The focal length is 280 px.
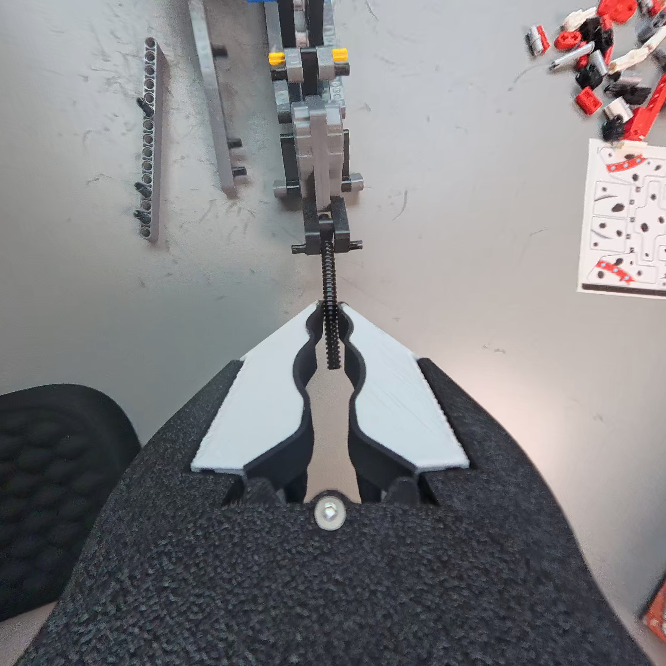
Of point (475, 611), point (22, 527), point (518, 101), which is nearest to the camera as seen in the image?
point (475, 611)

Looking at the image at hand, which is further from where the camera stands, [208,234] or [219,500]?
[208,234]

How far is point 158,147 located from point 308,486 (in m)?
0.240

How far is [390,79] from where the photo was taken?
185 millimetres

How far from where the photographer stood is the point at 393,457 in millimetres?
66

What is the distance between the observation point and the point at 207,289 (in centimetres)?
18.3

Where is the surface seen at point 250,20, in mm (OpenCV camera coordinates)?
(-52, -199, 178)

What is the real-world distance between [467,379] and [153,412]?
213 mm

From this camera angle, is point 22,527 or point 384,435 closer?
point 384,435

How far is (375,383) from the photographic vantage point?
86 mm

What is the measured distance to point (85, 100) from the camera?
173 mm

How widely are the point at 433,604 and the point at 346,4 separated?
290 millimetres

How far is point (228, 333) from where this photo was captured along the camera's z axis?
0.184m

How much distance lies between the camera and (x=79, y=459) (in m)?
0.162

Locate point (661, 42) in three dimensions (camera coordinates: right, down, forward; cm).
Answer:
(22.9, -20.2, 19.4)

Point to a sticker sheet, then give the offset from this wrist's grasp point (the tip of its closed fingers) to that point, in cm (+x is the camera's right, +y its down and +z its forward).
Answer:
(627,220), offset (21.0, -6.6, 4.7)

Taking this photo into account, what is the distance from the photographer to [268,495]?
5.7 centimetres

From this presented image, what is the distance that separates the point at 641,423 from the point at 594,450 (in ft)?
0.135
